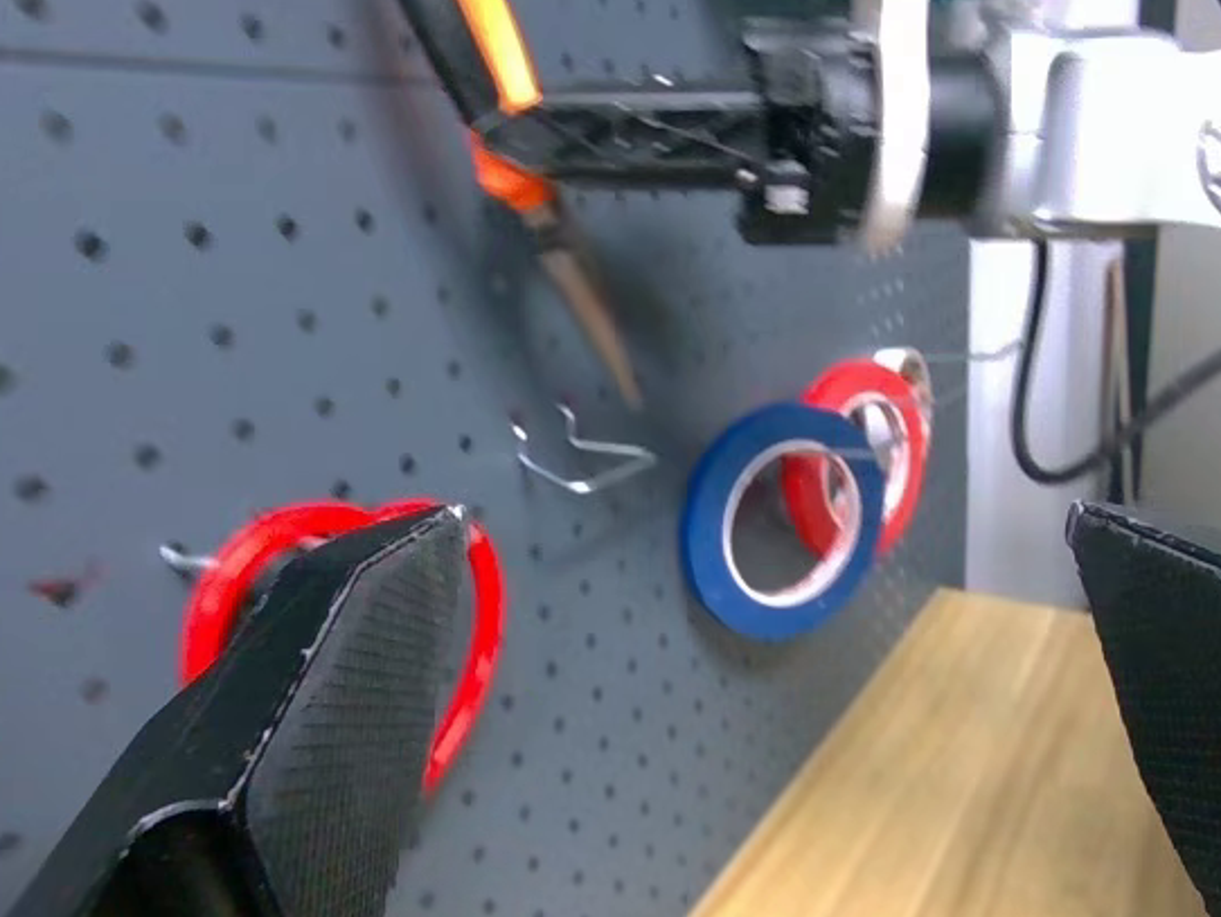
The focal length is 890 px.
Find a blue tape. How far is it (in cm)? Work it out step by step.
Location: (773, 431)
Opposite edges: (752, 636), (809, 408)
Size in the image = √((809 - 752)² + (636 - 408)²) = 235 px
Physical size ≈ 11.2 cm
Depth = focal length · physical size / size in the image = 890 · 11.2 / 235 = 42.4 cm
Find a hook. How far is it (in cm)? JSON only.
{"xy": [638, 458], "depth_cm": 35.7}
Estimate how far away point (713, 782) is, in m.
0.44
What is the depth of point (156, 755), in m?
0.06
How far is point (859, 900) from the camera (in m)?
0.44
